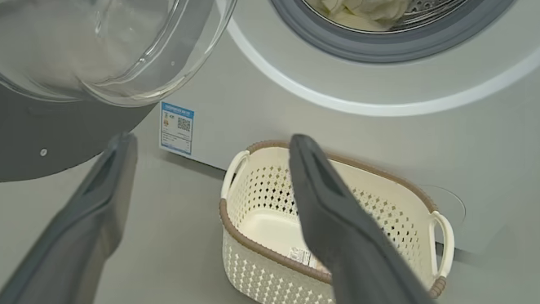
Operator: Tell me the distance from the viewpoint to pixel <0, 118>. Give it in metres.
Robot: The depth is 0.293 m.
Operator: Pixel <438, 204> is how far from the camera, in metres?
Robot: Looks like 0.688 m.
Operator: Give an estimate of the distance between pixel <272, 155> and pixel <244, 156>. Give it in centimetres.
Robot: Estimated: 7.4 cm.
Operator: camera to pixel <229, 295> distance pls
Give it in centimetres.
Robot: Maybe 61.7 cm.
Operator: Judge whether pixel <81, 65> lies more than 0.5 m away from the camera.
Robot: No.
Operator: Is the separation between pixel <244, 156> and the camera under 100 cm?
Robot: Yes.
